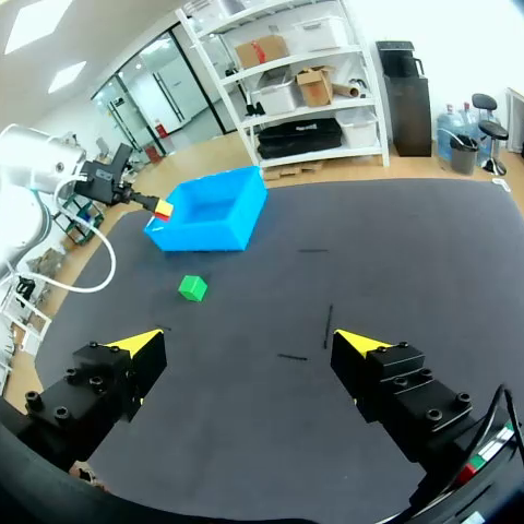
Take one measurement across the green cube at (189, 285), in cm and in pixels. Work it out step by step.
Real size ≈ 4.7 cm
Opposite edges: (180, 281), (206, 294)
Size in the image = √((206 − 180)² + (294 − 281)²) = 29 px
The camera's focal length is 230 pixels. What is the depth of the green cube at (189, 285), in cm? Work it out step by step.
Depth = focal length × real size ÷ size in the image = 230 × 4.7 ÷ 29 = 37.3 cm
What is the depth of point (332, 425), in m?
0.182
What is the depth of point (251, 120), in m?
1.605
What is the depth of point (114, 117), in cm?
343.1
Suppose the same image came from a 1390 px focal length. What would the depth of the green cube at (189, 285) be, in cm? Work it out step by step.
Depth = focal length × real size ÷ size in the image = 1390 × 4.7 ÷ 29 = 225.3 cm
